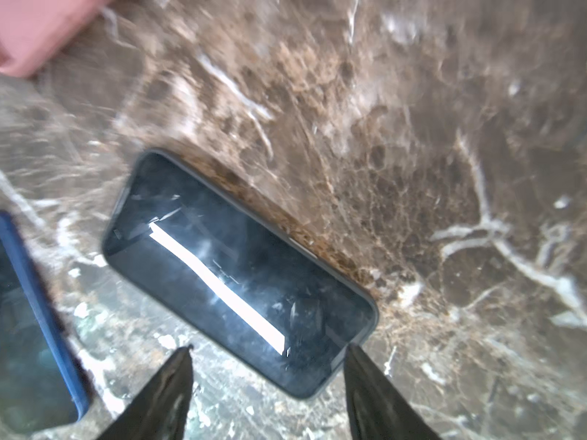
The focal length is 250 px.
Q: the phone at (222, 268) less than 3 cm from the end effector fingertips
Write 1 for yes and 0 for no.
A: 0
